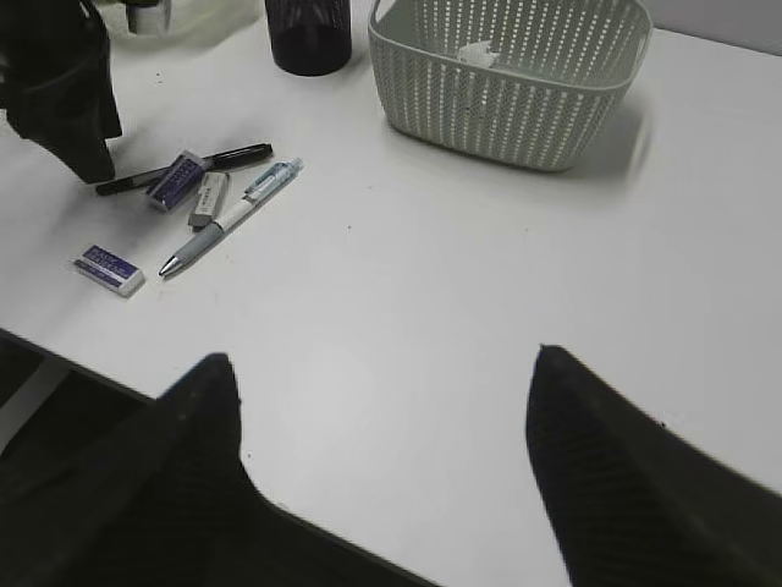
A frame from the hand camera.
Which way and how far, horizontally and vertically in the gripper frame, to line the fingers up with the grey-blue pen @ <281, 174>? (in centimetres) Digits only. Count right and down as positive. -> (-8, +5)
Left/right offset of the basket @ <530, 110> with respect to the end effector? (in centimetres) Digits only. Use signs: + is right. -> +11
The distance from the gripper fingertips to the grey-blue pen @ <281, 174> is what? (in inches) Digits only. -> 15
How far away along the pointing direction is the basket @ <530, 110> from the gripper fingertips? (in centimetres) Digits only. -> 34
